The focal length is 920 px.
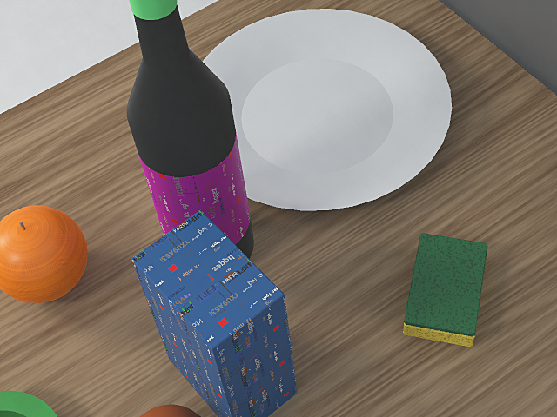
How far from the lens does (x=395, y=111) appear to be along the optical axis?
885mm

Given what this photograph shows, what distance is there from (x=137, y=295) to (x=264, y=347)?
19.7 cm

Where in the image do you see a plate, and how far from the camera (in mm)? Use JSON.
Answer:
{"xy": [331, 107], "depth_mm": 895}

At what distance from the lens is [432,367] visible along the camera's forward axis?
2.410 feet

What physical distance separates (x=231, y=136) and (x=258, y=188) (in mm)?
157

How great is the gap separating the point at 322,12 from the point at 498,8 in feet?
0.582

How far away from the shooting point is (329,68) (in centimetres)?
92.5

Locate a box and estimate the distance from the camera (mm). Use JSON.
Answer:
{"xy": [218, 319], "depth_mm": 593}

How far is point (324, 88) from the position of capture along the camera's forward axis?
2.985 ft

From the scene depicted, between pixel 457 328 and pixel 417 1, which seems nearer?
pixel 457 328

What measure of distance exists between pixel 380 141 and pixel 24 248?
0.340m

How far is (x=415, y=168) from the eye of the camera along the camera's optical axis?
2.702 feet

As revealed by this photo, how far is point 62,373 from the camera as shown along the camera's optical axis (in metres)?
0.755

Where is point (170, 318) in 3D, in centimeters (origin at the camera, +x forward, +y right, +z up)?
(63.8, -7.5, -7.7)

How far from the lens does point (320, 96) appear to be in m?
0.904

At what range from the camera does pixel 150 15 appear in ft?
1.882

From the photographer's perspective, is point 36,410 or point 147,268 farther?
point 36,410

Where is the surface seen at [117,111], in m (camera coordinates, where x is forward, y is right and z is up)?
(0.917, -0.160, 0.097)

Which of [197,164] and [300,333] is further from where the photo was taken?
[300,333]
